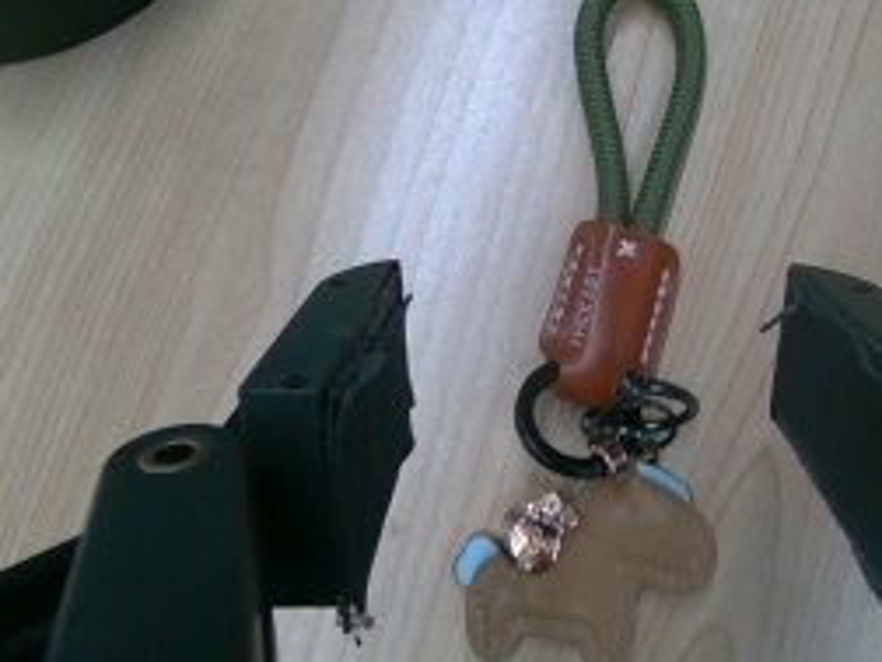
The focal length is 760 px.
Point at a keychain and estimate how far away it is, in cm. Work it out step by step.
Position in the image: (610, 534)
Opposite edges: (568, 638), (702, 40)
Apparent size = √((702 - 568)² + (638 - 40)²) = 613 px
Actual size ≈ 14.0 cm
Distance from the camera = focal length × actual size / apparent size = 760 × 14.0 / 613 = 17.4 cm
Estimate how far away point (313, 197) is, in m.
0.183
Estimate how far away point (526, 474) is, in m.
0.175
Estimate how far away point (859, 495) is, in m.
0.092
